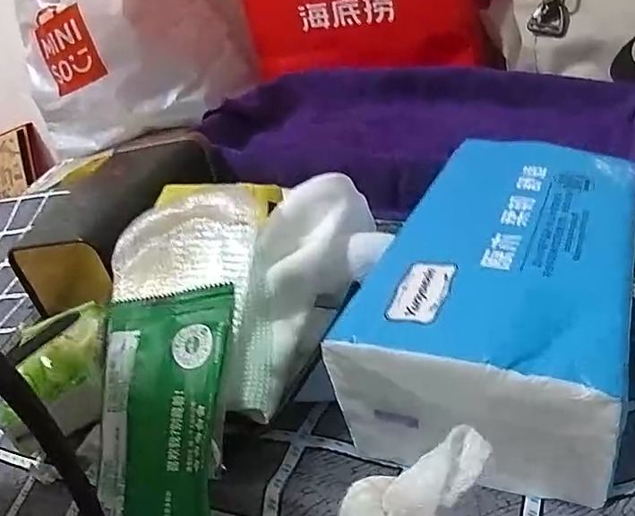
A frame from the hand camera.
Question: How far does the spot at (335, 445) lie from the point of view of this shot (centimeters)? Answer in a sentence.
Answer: That's 18.9 cm.

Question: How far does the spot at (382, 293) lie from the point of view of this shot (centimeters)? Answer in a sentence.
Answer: That's 16.9 cm.

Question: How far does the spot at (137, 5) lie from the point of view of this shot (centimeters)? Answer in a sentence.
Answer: That's 49.1 cm.

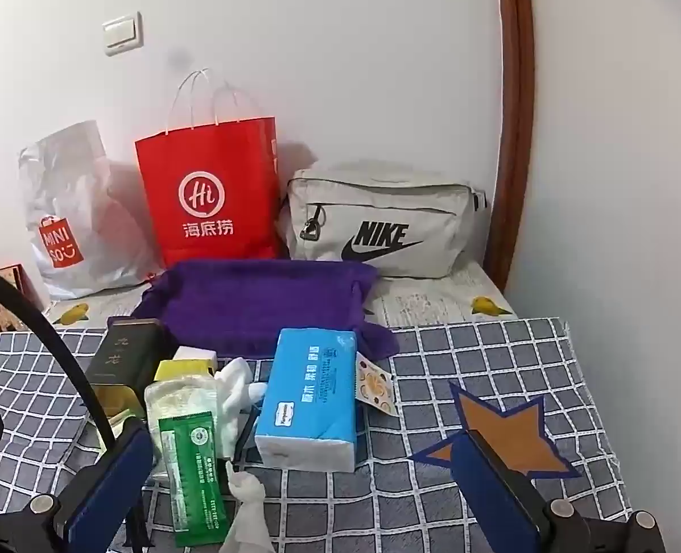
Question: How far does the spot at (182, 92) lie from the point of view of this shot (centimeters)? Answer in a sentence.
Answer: That's 58.9 cm.

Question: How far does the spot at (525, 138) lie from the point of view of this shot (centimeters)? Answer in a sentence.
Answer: That's 63.9 cm.

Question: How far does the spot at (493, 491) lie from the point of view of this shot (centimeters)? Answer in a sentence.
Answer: That's 7.2 cm.

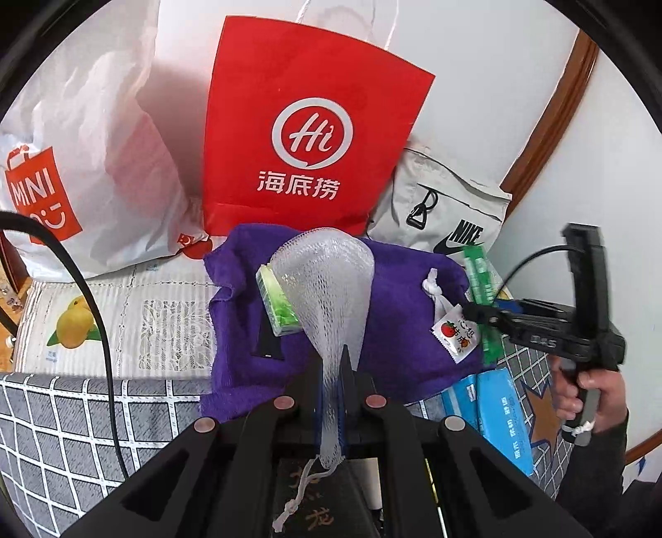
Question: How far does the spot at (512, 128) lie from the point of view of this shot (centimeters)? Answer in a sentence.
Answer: That's 41.0 cm.

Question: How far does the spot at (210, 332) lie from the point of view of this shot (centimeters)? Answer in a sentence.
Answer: That's 23.4 cm.

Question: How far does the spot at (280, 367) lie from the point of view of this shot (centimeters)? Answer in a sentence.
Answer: That's 22.9 cm.

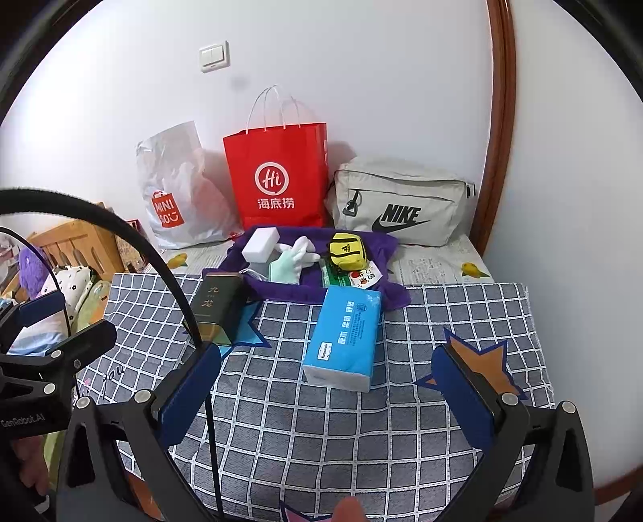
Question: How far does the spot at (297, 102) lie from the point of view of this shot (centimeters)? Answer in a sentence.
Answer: That's 54.0 cm.

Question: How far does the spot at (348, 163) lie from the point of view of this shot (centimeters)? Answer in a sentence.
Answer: That's 55.2 cm.

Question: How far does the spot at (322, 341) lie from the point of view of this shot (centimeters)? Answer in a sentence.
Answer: That's 32.4 cm.

